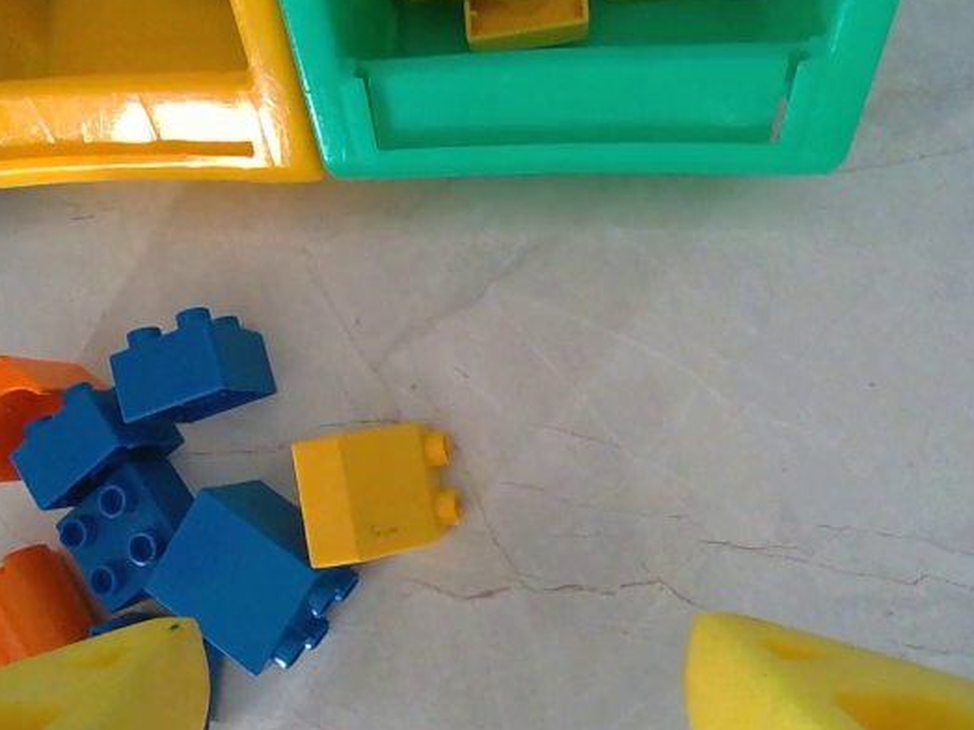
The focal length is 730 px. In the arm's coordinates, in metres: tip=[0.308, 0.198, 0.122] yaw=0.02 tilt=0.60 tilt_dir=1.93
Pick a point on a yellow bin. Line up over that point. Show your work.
Yellow bin: pixel (88, 116)
Going straight down, the gripper lands at: (528, 548)
Gap right in the picture ≈ -0.106 m
Gap up in the picture ≈ 0.112 m
Picture right, in the arm's axes = (cos(yaw), sin(yaw)) = (cos(0.02), sin(0.02)) = (1.000, 0.020)
Picture up, in the arm's axes = (-sin(yaw), cos(yaw)) = (-0.020, 1.000)
Move = gap right × picture right + gap up × picture up = -0.106 × (1.000, 0.020) + 0.112 × (-0.020, 1.000) = (-0.108, 0.110) m
Goal = tip + move = (0.308, 0.198) + (-0.108, 0.110) = (0.200, 0.308) m
Length of the move = √((-0.108)² + 0.110²) = 0.154 m
Lined up before moving (within 0.02 m)? 0.154 ≥ 0.02, so no
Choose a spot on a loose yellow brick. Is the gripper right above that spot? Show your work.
Loose yellow brick: pixel (375, 494)
Going straight down, the gripper lands at: (528, 548)
Gap right in the picture ≈ -0.035 m
Gap up in the picture ≈ 0.016 m
Picture right, in the arm's axes = (cos(yaw), sin(yaw)) = (cos(0.02), sin(0.02)) = (1.000, 0.020)
Picture up, in the arm's axes = (-sin(yaw), cos(yaw)) = (-0.020, 1.000)
Move = gap right × picture right + gap up × picture up = -0.035 × (1.000, 0.020) + 0.016 × (-0.020, 1.000) = (-0.035, 0.015) m
Goal = tip + move = (0.308, 0.198) + (-0.035, 0.015) = (0.273, 0.213) m
Length of the move = √((-0.035)² + 0.015²) = 0.038 m
Lined up (within 0.02 m)? 0.038 ≥ 0.02, so no
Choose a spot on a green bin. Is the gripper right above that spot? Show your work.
Green bin: pixel (570, 116)
Going straight down, the gripper lands at: (528, 548)
Gap right in the picture ≈ 0.016 m
Gap up in the picture ≈ 0.100 m
Picture right, in the arm's axes = (cos(yaw), sin(yaw)) = (cos(0.02), sin(0.02)) = (1.000, 0.020)
Picture up, in the arm's axes = (-sin(yaw), cos(yaw)) = (-0.020, 1.000)
Move = gap right × picture right + gap up × picture up = 0.016 × (1.000, 0.020) + 0.100 × (-0.020, 1.000) = (0.014, 0.100) m
Goal = tip + move = (0.308, 0.198) + (0.014, 0.100) = (0.322, 0.298) m
Length of the move = √(0.014² + 0.100²) = 0.101 m
Lined up (within 0.02 m)? 0.101 ≥ 0.02, so no
